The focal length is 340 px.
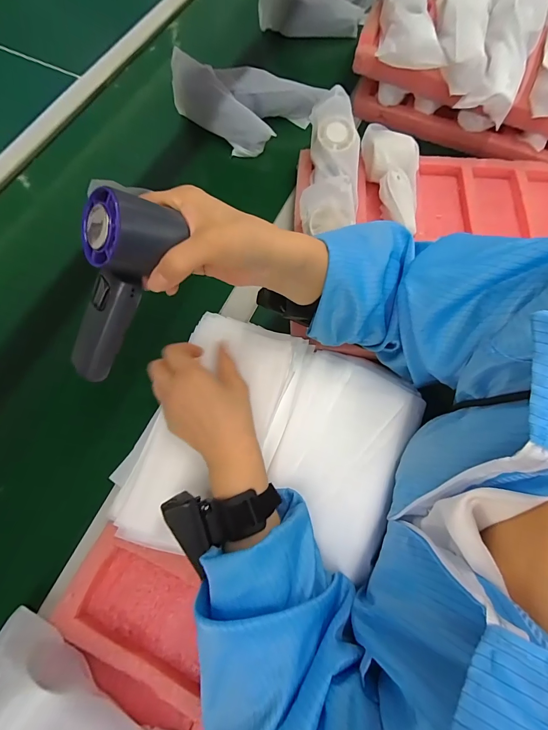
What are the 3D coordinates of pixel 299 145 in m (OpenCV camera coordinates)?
(0.046, -0.399, 0.626)

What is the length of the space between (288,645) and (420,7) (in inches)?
30.73

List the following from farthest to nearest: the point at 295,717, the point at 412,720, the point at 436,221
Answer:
the point at 436,221
the point at 295,717
the point at 412,720

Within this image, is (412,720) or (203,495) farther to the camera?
(203,495)

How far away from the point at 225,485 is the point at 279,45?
2.735ft

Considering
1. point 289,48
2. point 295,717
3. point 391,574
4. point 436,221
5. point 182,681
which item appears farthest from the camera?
point 289,48

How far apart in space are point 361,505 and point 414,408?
4.79 inches

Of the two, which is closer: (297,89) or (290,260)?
(290,260)

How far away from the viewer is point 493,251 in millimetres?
271

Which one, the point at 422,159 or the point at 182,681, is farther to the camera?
the point at 422,159

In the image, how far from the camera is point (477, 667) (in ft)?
0.486

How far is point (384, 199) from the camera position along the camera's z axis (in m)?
0.479

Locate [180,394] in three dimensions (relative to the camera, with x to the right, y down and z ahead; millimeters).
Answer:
(-86, 27, 318)

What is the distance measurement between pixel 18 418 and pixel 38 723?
0.409 meters

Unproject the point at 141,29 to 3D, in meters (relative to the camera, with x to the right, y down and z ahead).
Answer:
(-0.242, -0.615, 0.631)

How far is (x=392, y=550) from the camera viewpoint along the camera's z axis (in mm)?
291

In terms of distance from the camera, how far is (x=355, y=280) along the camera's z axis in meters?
0.320

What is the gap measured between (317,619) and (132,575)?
191 millimetres

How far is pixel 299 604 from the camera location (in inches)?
10.30

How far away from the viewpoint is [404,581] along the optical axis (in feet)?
0.840

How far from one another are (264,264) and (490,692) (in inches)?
10.86

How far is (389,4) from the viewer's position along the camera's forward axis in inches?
19.64

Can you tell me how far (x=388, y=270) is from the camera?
1.170 ft
